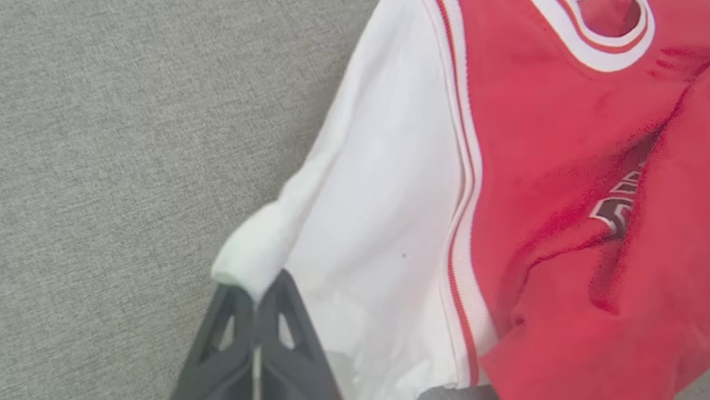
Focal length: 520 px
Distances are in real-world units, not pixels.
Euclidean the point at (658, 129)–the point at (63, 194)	27.6 cm
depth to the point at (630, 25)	31.0 cm
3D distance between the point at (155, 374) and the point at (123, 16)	17.1 cm
